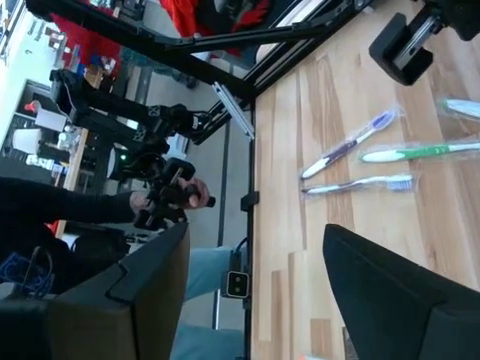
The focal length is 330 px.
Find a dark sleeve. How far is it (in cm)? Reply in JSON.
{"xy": [42, 201], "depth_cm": 74.9}
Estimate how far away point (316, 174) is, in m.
0.53
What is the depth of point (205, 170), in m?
2.90
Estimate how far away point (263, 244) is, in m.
0.60
